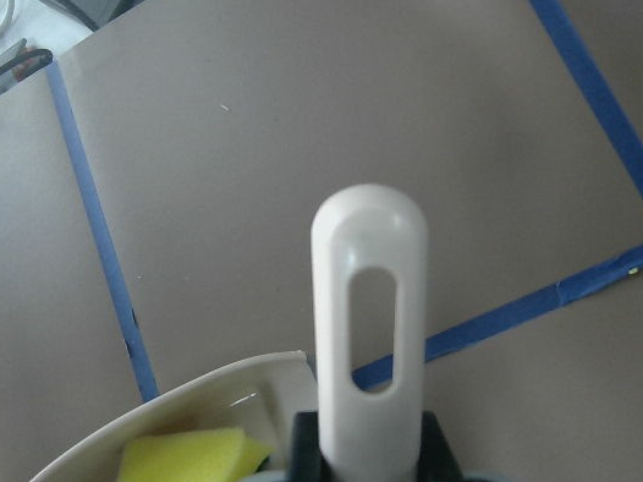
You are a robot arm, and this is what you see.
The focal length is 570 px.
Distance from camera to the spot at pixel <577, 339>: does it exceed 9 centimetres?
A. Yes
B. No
A.

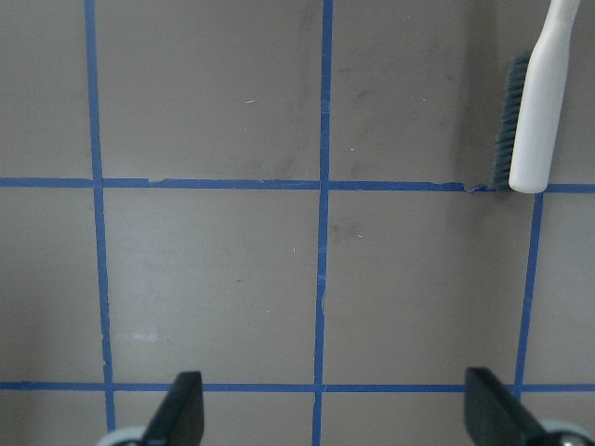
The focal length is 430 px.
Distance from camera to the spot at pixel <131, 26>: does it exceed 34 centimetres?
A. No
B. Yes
B.

